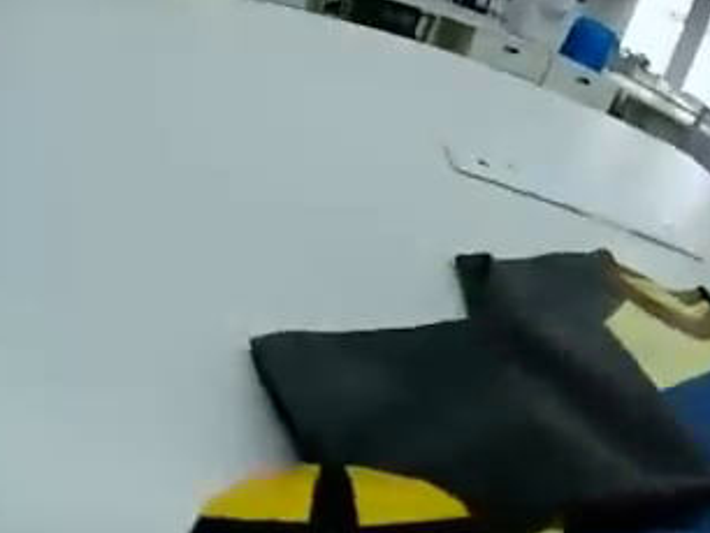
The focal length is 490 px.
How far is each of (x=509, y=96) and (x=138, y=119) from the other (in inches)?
22.60

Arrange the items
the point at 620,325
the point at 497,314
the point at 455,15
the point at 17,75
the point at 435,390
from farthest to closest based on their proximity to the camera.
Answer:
the point at 455,15 → the point at 17,75 → the point at 620,325 → the point at 497,314 → the point at 435,390

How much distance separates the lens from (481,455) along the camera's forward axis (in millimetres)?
154

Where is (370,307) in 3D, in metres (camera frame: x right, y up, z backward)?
(0.007, -0.018, -0.219)

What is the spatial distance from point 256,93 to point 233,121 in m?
0.07

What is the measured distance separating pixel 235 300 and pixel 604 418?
16.4 cm

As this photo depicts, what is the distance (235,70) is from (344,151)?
18.4cm

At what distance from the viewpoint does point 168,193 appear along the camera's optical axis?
0.807ft

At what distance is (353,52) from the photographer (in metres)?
0.64

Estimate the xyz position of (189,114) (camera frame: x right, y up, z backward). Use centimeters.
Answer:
(-12.1, 11.2, -33.4)

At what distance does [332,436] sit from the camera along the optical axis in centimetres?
14.8

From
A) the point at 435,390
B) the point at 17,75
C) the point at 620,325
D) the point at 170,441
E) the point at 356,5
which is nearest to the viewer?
the point at 170,441

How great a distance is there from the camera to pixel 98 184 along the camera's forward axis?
0.23m

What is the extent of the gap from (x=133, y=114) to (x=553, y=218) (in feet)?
1.07

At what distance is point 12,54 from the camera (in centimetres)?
36.7

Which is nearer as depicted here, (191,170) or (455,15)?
(191,170)

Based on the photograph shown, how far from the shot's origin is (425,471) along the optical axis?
145mm

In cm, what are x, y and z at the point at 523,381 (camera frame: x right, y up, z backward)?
(7.2, -4.9, -19.6)

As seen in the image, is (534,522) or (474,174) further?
(474,174)

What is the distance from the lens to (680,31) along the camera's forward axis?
195.45 inches

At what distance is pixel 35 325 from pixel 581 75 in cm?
253.8

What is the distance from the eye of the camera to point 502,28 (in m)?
2.11
